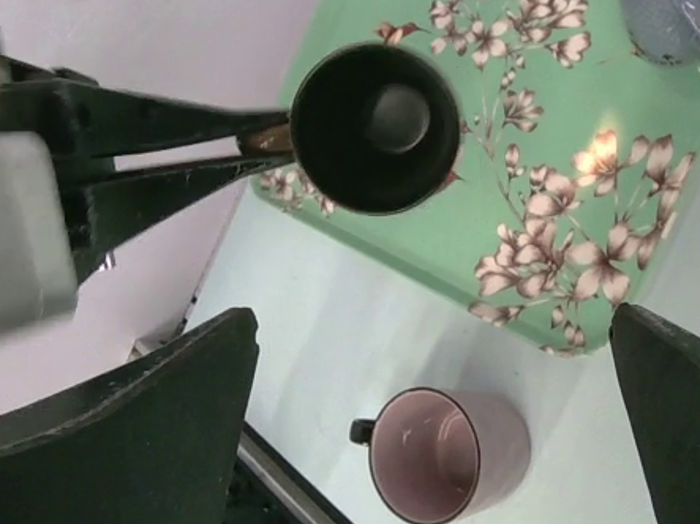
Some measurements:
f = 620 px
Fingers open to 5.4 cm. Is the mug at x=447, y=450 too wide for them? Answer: yes
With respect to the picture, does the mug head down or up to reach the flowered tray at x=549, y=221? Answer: up
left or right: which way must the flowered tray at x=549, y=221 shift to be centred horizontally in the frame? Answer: left
